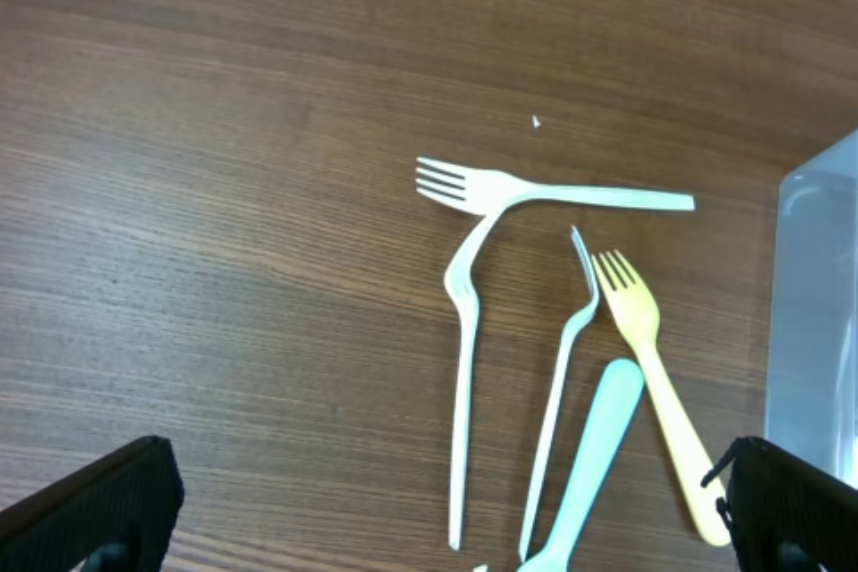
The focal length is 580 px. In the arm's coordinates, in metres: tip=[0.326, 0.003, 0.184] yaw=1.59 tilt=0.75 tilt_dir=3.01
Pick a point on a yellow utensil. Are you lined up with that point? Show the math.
Yellow utensil: pixel (631, 304)
Where the gripper would land if it went straight down: (399, 440)
Error right in the image ≈ 0.123 m
Error up in the image ≈ 0.072 m
Image right, in the arm's axes = (cos(yaw), sin(yaw)) = (cos(1.59), sin(1.59)) = (-0.019, 1.000)
Image up, in the arm's axes = (-sin(yaw), cos(yaw)) = (-1.000, -0.019)
Move = error right × image right + error up × image up = 0.123 × (-0.019, 1.000) + 0.072 × (-1.000, -0.019) = (-0.074, 0.122) m
Target = tip + move = (0.326, 0.003) + (-0.074, 0.122) = (0.252, 0.125) m
Length of the move = √((-0.074)² + 0.122²) = 0.143 m
Lined up (within 0.02 m)? 0.143 ≥ 0.02, so no
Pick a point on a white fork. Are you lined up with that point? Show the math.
White fork: pixel (478, 190)
Where the gripper would land if it went straight down: (399, 440)
Error right in the image ≈ 0.039 m
Error up in the image ≈ 0.134 m
Image right, in the arm's axes = (cos(yaw), sin(yaw)) = (cos(1.59), sin(1.59)) = (-0.019, 1.000)
Image up, in the arm's axes = (-sin(yaw), cos(yaw)) = (-1.000, -0.019)
Move = error right × image right + error up × image up = 0.039 × (-0.019, 1.000) + 0.134 × (-1.000, -0.019) = (-0.135, 0.036) m
Target = tip + move = (0.326, 0.003) + (-0.135, 0.036) = (0.191, 0.039) m
Length of the move = √((-0.135)² + 0.036²) = 0.140 m
Lined up (within 0.02 m)? 0.140 ≥ 0.02, so no
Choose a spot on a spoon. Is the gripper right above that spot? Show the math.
Spoon: pixel (621, 385)
Where the gripper would land if it went straight down: (399, 440)
Error right in the image ≈ 0.116 m
Error up in the image ≈ 0.029 m
Image right, in the arm's axes = (cos(yaw), sin(yaw)) = (cos(1.59), sin(1.59)) = (-0.019, 1.000)
Image up, in the arm's axes = (-sin(yaw), cos(yaw)) = (-1.000, -0.019)
Move = error right × image right + error up × image up = 0.116 × (-0.019, 1.000) + 0.029 × (-1.000, -0.019) = (-0.031, 0.115) m
Target = tip + move = (0.326, 0.003) + (-0.031, 0.115) = (0.295, 0.118) m
Length of the move = √((-0.031)² + 0.115²) = 0.119 m
Lined up (within 0.02 m)? 0.119 ≥ 0.02, so no
